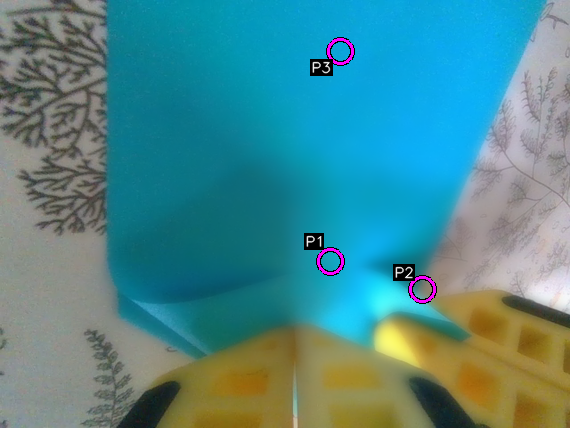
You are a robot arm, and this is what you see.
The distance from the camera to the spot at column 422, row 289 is 127mm.
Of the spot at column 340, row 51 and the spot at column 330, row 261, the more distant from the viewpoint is the spot at column 330, row 261.
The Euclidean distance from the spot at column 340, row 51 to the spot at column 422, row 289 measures 92mm.
